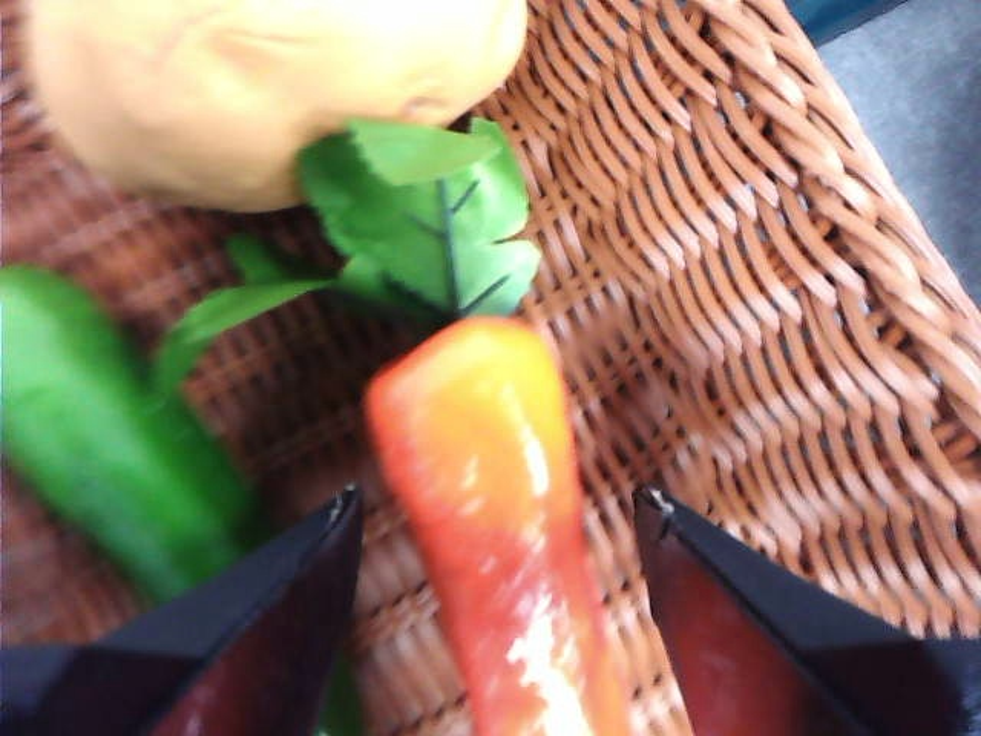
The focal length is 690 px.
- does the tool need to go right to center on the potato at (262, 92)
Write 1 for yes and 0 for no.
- 0
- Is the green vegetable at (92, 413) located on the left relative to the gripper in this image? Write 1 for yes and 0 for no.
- 1
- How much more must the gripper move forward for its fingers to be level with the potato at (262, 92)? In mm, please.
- 14 mm more.
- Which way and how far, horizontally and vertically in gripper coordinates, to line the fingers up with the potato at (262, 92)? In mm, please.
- You'd move 41 mm left and 74 mm up.
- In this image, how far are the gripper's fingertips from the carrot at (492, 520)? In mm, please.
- Roughly 11 mm.
